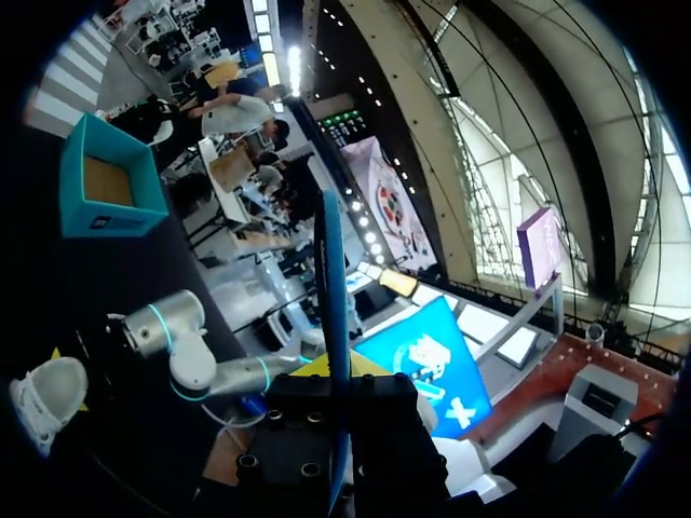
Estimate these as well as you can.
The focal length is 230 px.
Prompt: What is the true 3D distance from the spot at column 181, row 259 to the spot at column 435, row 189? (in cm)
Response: 631

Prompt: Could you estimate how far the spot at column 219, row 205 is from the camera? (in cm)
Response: 171

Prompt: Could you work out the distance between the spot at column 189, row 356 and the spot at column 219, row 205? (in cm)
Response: 172

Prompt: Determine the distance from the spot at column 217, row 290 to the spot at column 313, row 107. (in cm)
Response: 654

